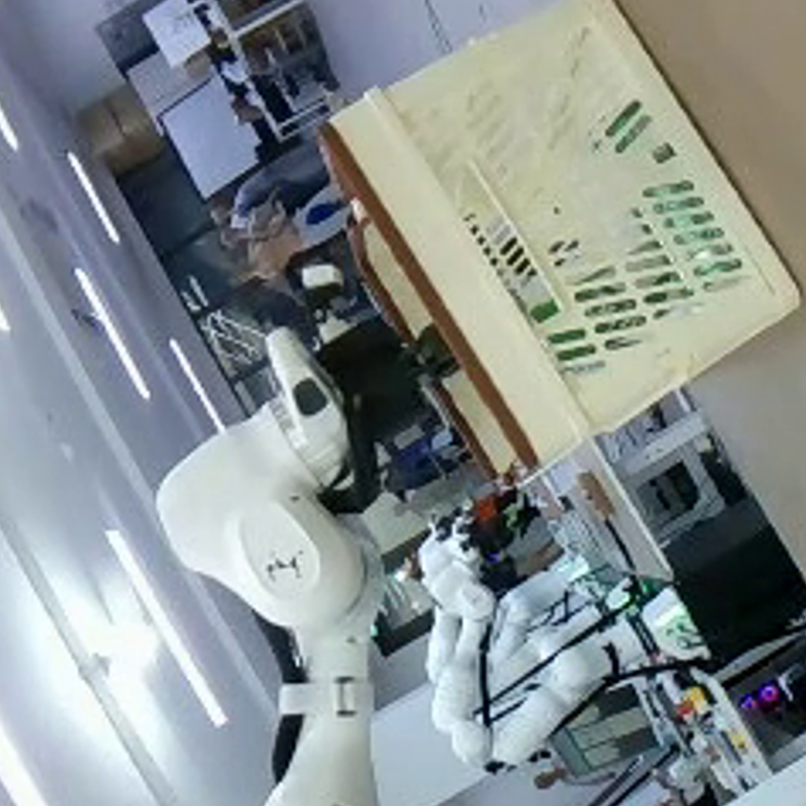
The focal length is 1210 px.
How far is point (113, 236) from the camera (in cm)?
576.6
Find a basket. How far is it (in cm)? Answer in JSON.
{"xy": [566, 229], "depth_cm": 72.7}
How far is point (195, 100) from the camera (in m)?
5.685
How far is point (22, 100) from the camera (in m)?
5.603
